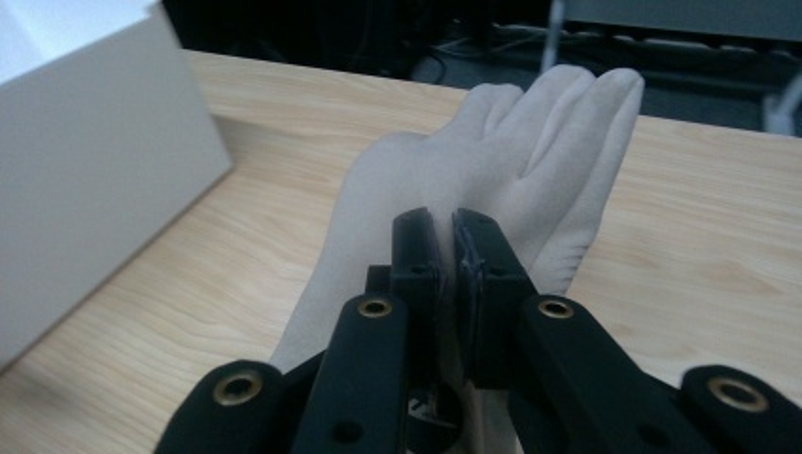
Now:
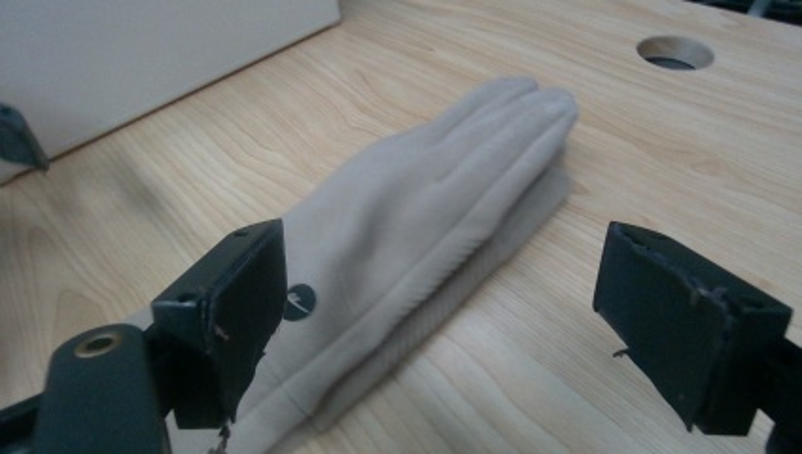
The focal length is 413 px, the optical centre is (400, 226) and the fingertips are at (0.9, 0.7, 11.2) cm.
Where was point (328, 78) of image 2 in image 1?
[241, 231]
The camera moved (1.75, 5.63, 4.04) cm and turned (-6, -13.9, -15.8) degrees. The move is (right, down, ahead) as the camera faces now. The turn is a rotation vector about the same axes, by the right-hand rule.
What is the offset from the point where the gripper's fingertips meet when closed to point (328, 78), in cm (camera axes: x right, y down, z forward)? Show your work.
In image 1: (241, 231)
Lens distortion: small
With the camera's turn undone = (241, 231) rotated by (6, 13.9, 15.8) degrees = (356, 161)
Disparity in y = 161 − 78 = 83 px
Pixels from centre = 161 − 226 = -65 px
Depth = (focal length × move down − pixels from centre × move ahead) / disparity = (413 × 5.63 − (-65) × 4.04) / 83 = (2325.19 − (-262.6)) / 83 = 2587.79 / 83 = 31.2 cm
Right of the camera = (x − centre x) × depth / focal length = (328 − 400) × 31.2 / 413 = -5.4 cm
Down from the camera = (y − centre y) × depth / focal length = (78 − 226) × 31.2 / 413 = -11.2 cm
From the fingertips = (right, down, depth) − fingertips = (-5.4, -11.2, 31.2) − (0.9, 0.7, 11.2) = (-6.3, -11.9, 20.0) cm
Would closing now pinch that exact spot? no
